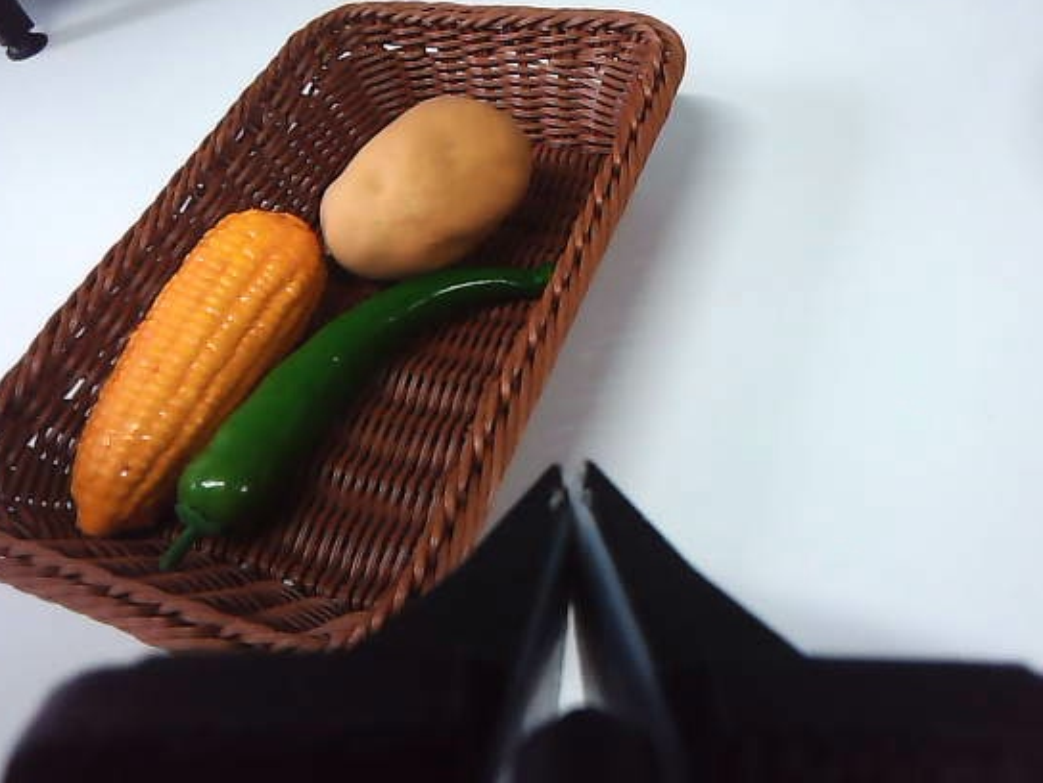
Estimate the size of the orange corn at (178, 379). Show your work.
Real size ≈ 13.3 cm
Endpoints: (77, 510), (302, 221)
Size in the image = sqrt((302 - 77)^2 + (510 - 221)^2) = 366 px
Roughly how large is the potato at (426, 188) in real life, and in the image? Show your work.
Real size ≈ 8.8 cm
Endpoints: (347, 268), (503, 112)
Size in the image = sqrt((503 - 347)^2 + (268 - 112)^2) = 221 px
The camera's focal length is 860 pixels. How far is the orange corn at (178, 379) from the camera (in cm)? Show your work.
Depth = focal length * real size / size in the image = 860 * 13.3 / 366 = 31.3 cm
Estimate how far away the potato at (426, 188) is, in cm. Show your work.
Depth = focal length * real size / size in the image = 860 * 8.8 / 221 = 34.2 cm
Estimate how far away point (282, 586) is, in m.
0.289
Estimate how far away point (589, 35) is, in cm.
38.6
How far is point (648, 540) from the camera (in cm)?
10.3
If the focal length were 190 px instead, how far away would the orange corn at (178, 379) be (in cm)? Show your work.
Depth = focal length * real size / size in the image = 190 * 13.3 / 366 = 6.9 cm
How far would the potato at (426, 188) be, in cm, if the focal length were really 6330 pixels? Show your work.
Depth = focal length * real size / size in the image = 6330 * 8.8 / 221 = 252.1 cm
